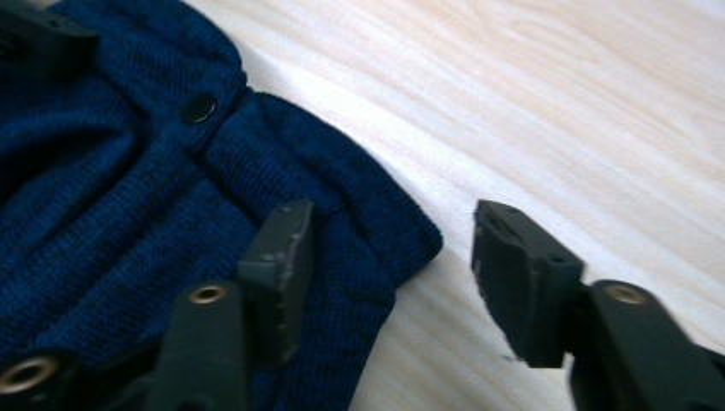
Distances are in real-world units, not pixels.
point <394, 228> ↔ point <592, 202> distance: 7 centimeters.
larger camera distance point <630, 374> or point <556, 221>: Point <556, 221>.
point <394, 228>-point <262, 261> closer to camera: Point <262, 261>.
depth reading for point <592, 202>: 13 centimeters.
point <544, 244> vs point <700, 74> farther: Point <700, 74>.
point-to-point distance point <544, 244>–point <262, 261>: 5 centimeters.
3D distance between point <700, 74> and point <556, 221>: 9 centimeters.
